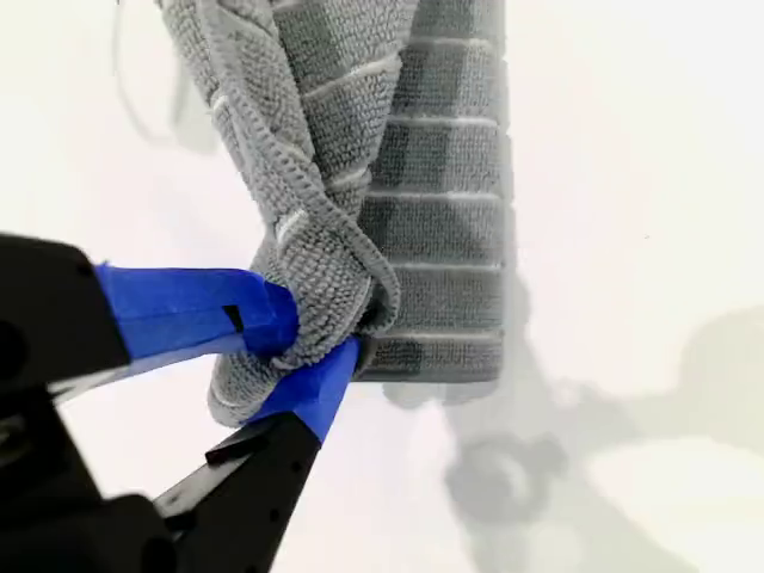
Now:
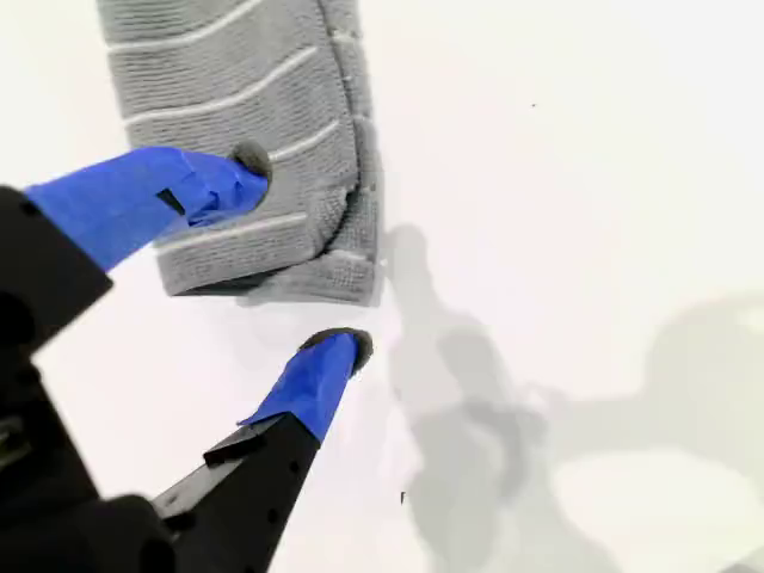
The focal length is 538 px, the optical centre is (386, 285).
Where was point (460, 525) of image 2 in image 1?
out of view
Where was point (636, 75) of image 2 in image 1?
out of view
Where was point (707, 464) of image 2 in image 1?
out of view
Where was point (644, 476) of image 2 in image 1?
out of view
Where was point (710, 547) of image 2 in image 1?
out of view
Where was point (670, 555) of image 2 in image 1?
out of view
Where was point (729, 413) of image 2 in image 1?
out of view
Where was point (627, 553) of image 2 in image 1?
out of view
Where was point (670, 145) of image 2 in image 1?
out of view
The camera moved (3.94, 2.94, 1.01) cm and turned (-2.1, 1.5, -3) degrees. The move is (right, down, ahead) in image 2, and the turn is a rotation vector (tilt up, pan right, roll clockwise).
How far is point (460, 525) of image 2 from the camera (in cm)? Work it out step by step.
In image 1: out of view, so can't triangulate
Depth by eye ≈ 19.8 cm
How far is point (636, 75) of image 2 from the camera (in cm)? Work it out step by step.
In image 1: out of view, so can't triangulate
Depth by eye ≈ 14.9 cm
